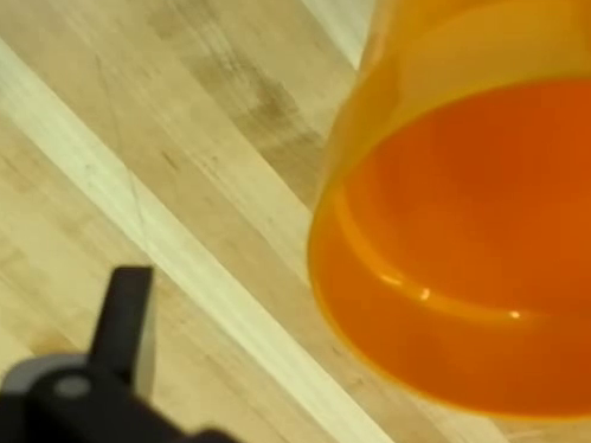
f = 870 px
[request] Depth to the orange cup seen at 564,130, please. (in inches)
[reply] I'd estimate 8.2 inches.
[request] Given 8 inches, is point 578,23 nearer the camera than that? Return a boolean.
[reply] true
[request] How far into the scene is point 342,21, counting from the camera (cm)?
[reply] 30.2 centimetres or so.
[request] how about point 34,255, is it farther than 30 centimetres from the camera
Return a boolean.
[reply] true
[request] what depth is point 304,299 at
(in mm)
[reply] Close to 400 millimetres.
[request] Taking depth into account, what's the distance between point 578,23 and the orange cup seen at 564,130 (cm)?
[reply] About 6.2 centimetres, straight-line.
